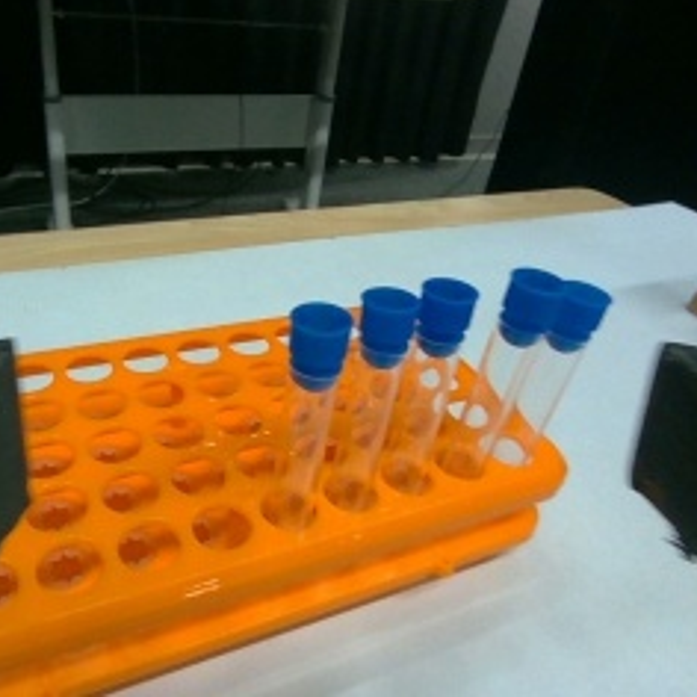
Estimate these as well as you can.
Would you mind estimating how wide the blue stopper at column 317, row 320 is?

about 1.5cm

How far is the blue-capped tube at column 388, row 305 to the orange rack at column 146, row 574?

about 10.2cm

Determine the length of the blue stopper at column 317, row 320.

about 2.4cm

